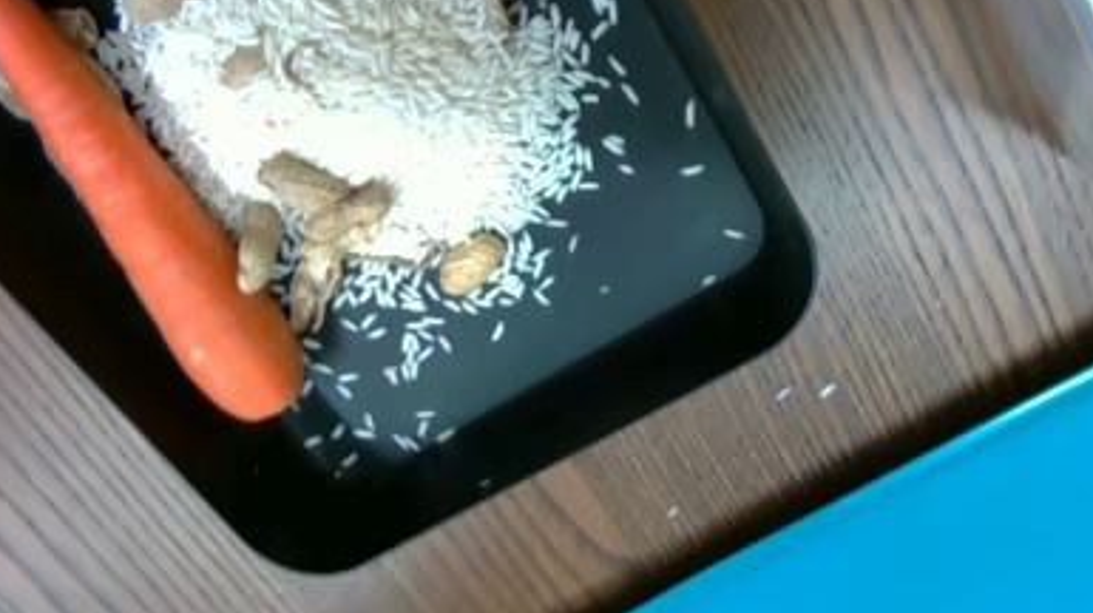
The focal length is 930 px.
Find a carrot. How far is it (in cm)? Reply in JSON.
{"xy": [222, 327], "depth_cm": 25.5}
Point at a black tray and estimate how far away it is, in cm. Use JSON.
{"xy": [677, 296], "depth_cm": 27.8}
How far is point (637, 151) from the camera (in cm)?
25.8
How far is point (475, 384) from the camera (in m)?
0.292
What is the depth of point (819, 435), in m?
0.301
